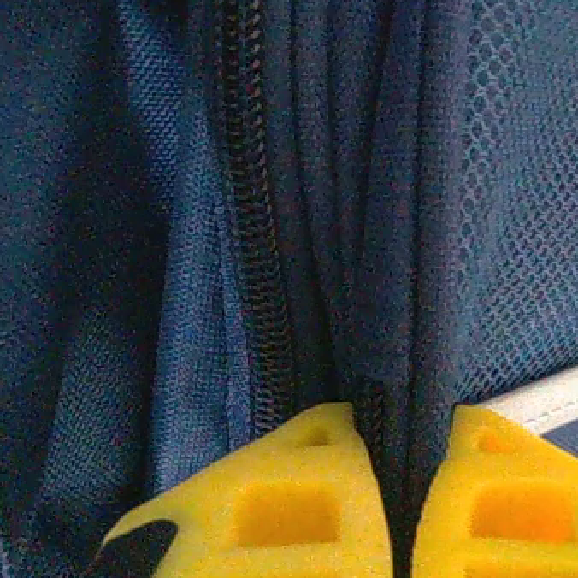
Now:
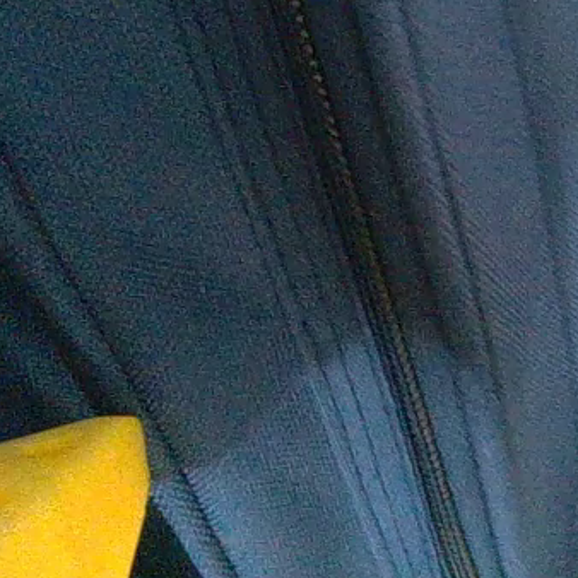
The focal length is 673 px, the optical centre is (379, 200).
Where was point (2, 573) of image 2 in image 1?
on the gripper
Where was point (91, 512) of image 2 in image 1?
on the gripper
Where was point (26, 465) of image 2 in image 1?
on the gripper
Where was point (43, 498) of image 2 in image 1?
on the gripper
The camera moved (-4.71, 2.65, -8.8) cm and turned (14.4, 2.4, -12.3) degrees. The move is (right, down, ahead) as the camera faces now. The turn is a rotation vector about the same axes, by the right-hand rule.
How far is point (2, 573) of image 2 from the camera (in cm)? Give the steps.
In image 1: it moves with the camera, so can't triangulate
Depth ~ 6.0 cm
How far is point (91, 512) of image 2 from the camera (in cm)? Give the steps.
In image 1: it moves with the camera, so can't triangulate
Depth ~ 7.7 cm
